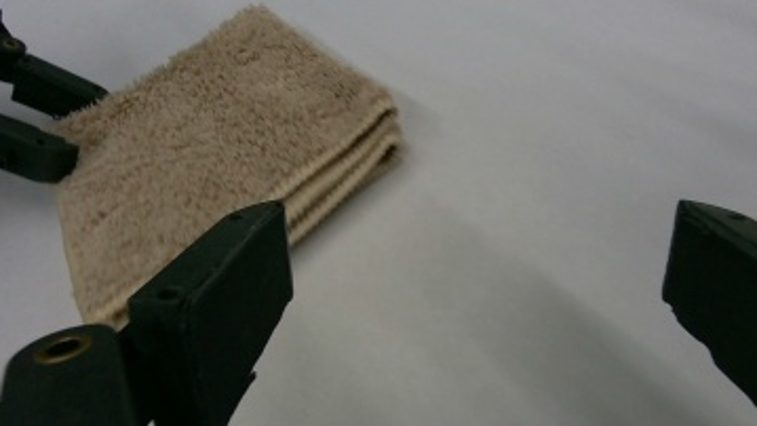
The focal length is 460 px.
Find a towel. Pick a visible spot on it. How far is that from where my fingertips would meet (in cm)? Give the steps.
Where the fingertips would meet: pixel (471, 226), depth ≈ 11.2 cm
Towel: pixel (254, 123), depth ≈ 18.9 cm
Forward = object depth - fingertip depth = 18.9 - 11.2 = 7.7 cm
Right of the fingertips ≈ -8.4 cm
Down from the fingertips ≈ -3.7 cm
Distance = √(forward² + right² + down²) = √(7.7² + (-8.4)² + (-3.7)²) = 12.0 cm
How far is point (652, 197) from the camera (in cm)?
15.9
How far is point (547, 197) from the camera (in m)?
0.166
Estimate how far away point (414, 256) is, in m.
0.161
